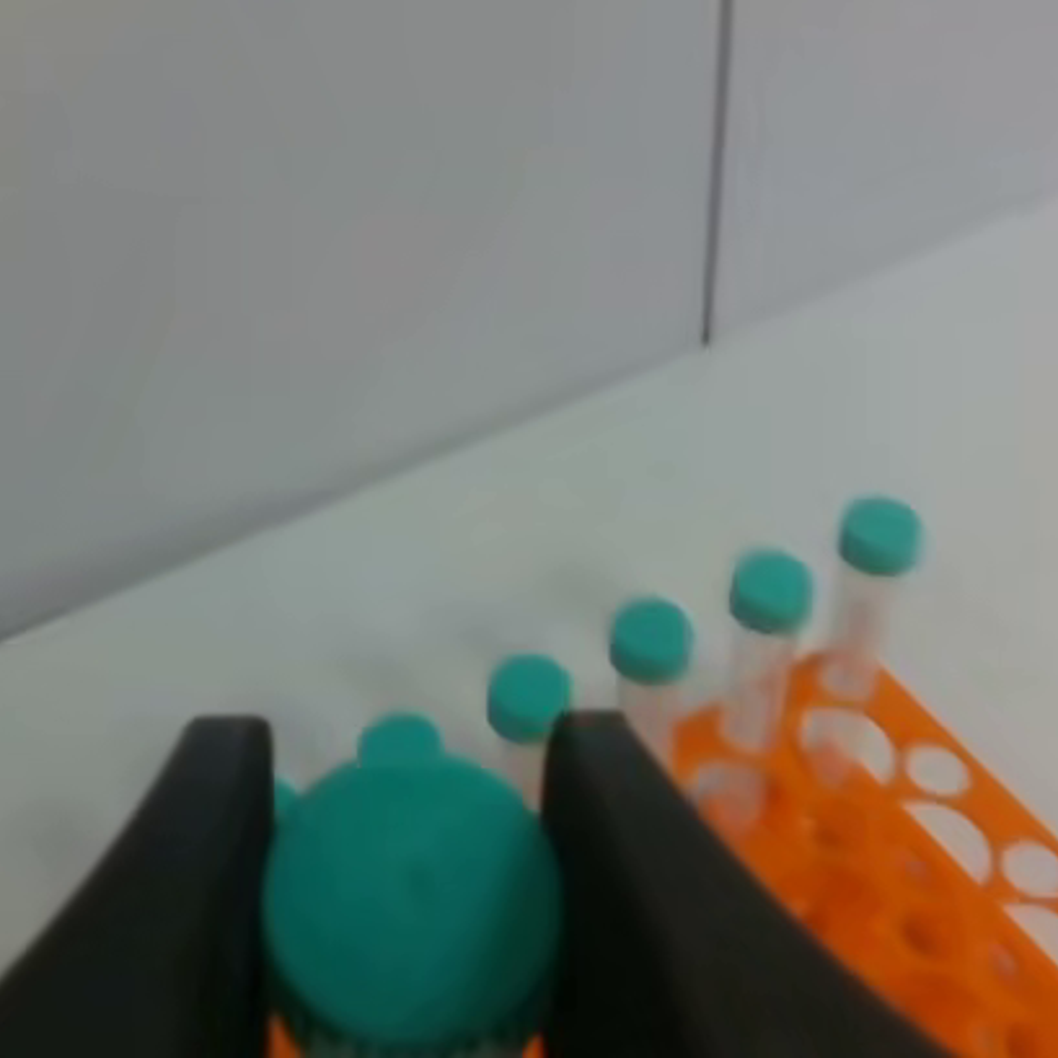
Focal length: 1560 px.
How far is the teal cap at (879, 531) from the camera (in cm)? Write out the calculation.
Physical size ≈ 2.2 cm
Edges: (879, 497), (879, 575)
Apparent size = 575 − 497 = 78 px
Depth = focal length × physical size ÷ apparent size = 1560 × 2.2 ÷ 78 = 44.0 cm
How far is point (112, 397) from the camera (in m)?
0.54
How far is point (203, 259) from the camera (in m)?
0.52
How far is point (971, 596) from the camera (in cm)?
54.9
